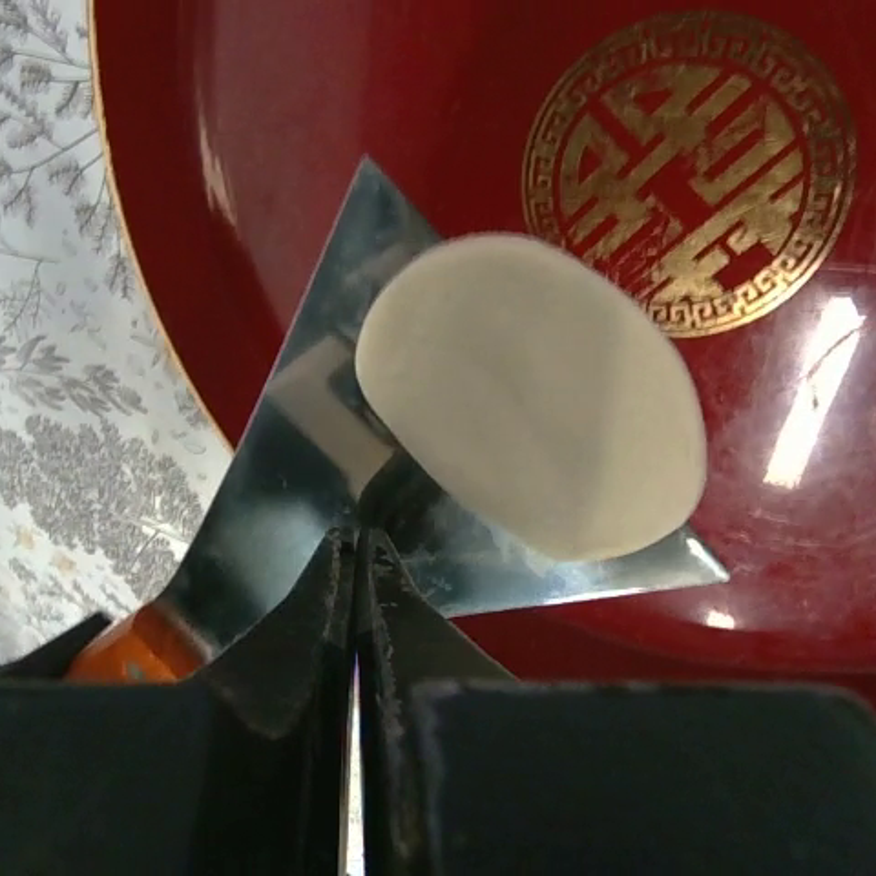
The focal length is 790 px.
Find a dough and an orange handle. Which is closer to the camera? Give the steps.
Dough: pixel (517, 365), depth ≈ 12.9 cm
Orange handle: pixel (141, 652), depth ≈ 19.4 cm
Compare the depths: 12.9 < 19.4
Closer: dough
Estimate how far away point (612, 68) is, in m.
0.169
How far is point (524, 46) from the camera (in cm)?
17.6
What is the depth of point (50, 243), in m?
0.296
